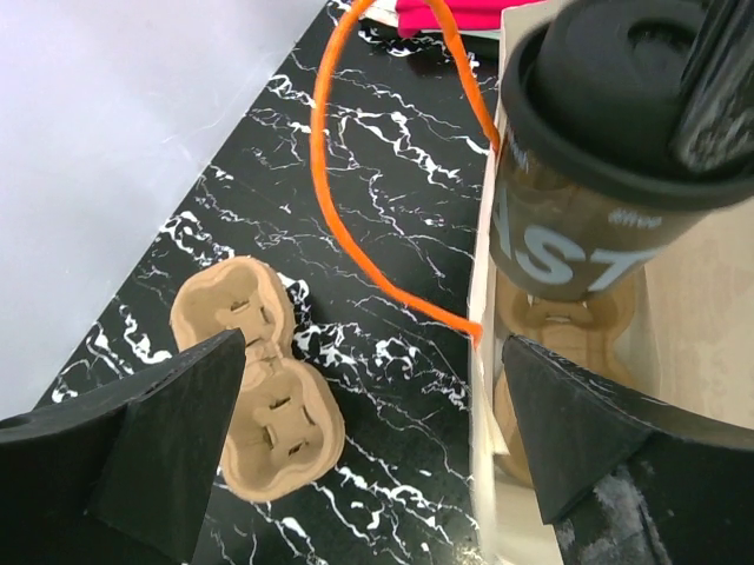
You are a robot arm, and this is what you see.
Suppose two grippers wait at opposite side edges of the image. Which one, right or left, has the shorter reach to the black lid at (582,164)? Answer: Right.
Which side should I shove the black-lidded cup at (595,197) from, left or right, so it slides out of the frame across the closer side edge? Answer: Left.
If the black-lidded cup at (595,197) were slid left in the camera's view with the gripper held still, would the two get closer? Answer: Yes.
